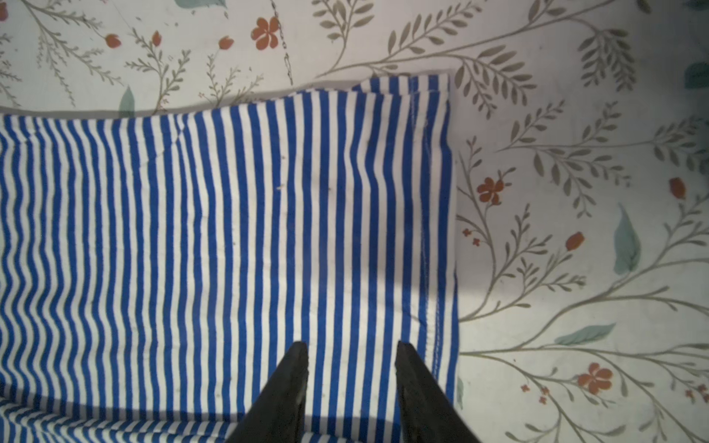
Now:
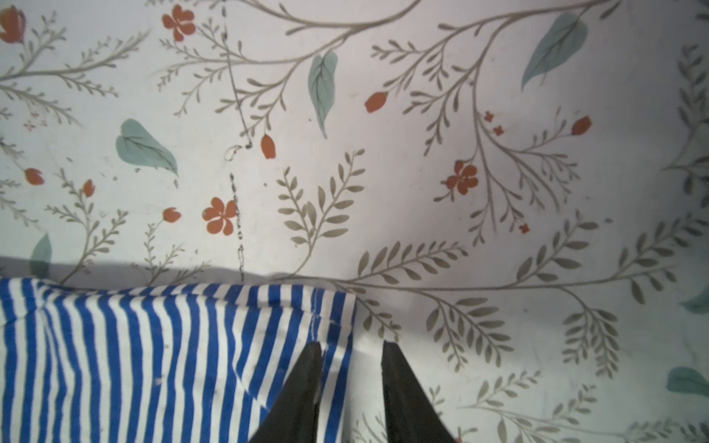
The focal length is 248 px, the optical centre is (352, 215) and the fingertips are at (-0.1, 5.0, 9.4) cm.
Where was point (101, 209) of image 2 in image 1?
[169, 53]
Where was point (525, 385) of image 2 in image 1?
[552, 117]
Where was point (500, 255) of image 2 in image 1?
[510, 3]
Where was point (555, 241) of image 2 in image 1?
out of view
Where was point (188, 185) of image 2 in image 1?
[235, 13]
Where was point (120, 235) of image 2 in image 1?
[187, 72]
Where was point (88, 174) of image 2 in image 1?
[155, 26]
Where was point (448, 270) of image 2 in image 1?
[466, 28]
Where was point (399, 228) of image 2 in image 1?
[419, 4]
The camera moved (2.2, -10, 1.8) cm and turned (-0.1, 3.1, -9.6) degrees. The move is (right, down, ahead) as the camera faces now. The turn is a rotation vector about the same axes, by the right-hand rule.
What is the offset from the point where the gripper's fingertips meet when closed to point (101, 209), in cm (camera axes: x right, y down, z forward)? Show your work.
Same point in image 1: (169, 53)
Lens distortion: small
Corrected for the turn = (169, 53) rotated by (0.1, -3.1, 9.6) degrees = (179, 15)
Disparity in y = 15 - 209 = -194 px
Pixels from centre = 15 - 215 = -200 px
Depth = (focal length · move down - pixels from centre · move ahead) / disparity = (248 · (-10) - (-200) · 1.8) / (-194) = (-2480 - (-360)) / (-194) = -2120 / (-194) = 10.9 cm
Right of the camera = (x - centre x) · depth / focal length = (101 - 352) · 10.9 / 248 = -11.0 cm
Down from the camera = (y - centre y) · depth / focal length = (209 - 215) · 10.9 / 248 = -0.3 cm
From the fingertips = (right, down, depth) - fingertips = (-11.0, -0.3, 10.9) - (-0.1, 5.0, 9.4) = (-10.9, -5.3, 1.5) cm
Between the fingers? no
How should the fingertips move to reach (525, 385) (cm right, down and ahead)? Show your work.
Same point in image 1: (552, 117)
Lens distortion: small
Corrected for the turn = (552, 117) rotated by (0.1, -3.1, 9.6) degrees = (544, 153)
Disparity in y = 153 - 385 = -232 px
Pixels from centre = 153 - 215 = -62 px
Depth = (focal length · move down - pixels from centre · move ahead) / disparity = (248 · (-10) - (-62) · 1.8) / (-232) = (-2480 - (-111.6)) / (-232) = -2368.4 / (-232) = 10.2 cm
Right of the camera ≈ 7.1 cm
Down from the camera ≈ 6.6 cm
From the fingertips = (right, down, depth) - fingertips = (7.1, 6.6, 10.2) - (-0.1, 5.0, 9.4) = (7.2, 1.6, 0.8) cm
Between the fingers? no
